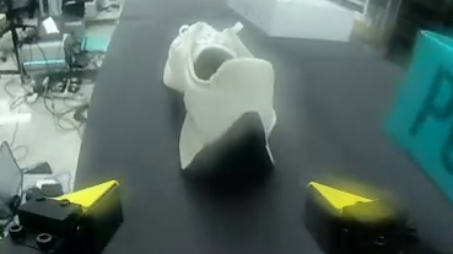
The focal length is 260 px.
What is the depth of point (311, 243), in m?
0.18
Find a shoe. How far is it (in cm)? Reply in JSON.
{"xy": [226, 86], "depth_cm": 20.2}
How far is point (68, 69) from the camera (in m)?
1.80
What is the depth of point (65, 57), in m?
1.78
